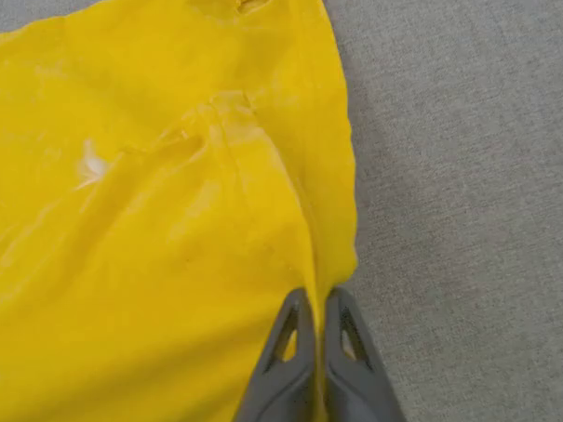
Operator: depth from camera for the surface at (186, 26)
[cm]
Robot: Maybe 21.6 centimeters.
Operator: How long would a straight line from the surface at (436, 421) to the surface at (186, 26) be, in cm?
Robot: Approximately 19.7 centimeters.
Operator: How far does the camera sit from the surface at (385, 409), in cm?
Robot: Maybe 6.5 centimeters.
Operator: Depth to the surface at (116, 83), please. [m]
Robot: About 0.218 meters.
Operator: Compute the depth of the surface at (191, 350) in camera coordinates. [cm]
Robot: 14.2 centimeters from the camera.
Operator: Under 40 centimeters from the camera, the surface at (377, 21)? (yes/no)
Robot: yes
